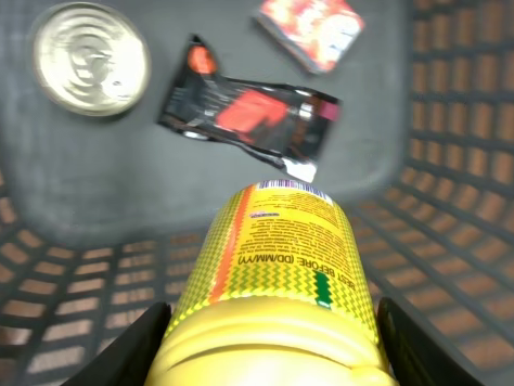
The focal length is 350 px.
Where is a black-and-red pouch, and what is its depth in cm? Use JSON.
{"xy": [270, 118], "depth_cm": 30.5}
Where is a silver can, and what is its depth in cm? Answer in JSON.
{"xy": [92, 61], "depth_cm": 24.5}
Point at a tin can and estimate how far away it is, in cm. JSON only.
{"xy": [272, 330], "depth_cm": 6.3}
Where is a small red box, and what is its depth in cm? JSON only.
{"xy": [316, 26], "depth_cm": 27.6}
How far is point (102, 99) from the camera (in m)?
0.253
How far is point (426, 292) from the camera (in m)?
0.242
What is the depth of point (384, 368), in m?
0.069
